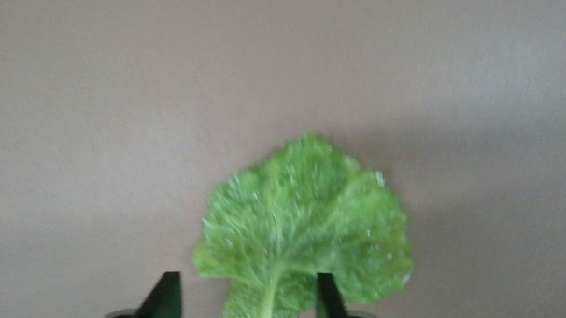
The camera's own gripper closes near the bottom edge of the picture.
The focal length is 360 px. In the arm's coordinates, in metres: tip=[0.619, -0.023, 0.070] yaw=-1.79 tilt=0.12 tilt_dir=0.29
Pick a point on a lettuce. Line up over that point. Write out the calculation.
Lettuce: at (299, 250)
Spot straight below the gripper: (259, 267)
Error right in the image ≈ 0.025 m
Error up in the image ≈ 0.011 m
Image right, in the arm's axes = (cos(yaw), sin(yaw)) = (cos(-1.79), sin(-1.79)) = (-0.217, -0.976)
Image up, in the arm's axes = (-sin(yaw), cos(yaw)) = (0.976, -0.217)
Move = error right × image right + error up × image up = 0.025 × (-0.217, -0.976) + 0.011 × (0.976, -0.217) = (0.005, -0.027) m
Goal = tip + move = (0.619, -0.023) + (0.005, -0.027) = (0.624, -0.050) m
Length of the move = √(0.005² + (-0.027)²) = 0.027 m
Lined up to begin with (within 0.02 m)? 0.027 ≥ 0.02, so no
